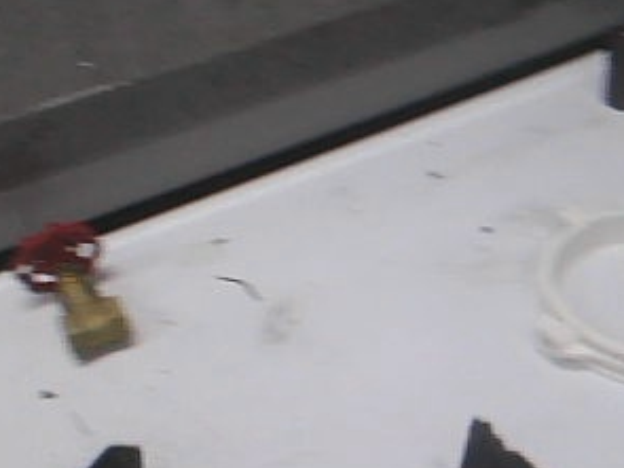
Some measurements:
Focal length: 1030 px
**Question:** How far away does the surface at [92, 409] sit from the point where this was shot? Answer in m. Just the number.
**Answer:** 0.520

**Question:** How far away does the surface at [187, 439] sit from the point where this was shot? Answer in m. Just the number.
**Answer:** 0.500

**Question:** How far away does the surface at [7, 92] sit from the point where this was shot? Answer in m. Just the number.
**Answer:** 0.586

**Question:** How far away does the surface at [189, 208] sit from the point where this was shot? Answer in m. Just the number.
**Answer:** 0.650

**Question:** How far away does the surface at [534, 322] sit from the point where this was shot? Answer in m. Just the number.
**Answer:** 0.546

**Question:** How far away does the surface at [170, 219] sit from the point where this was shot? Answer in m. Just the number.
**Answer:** 0.642

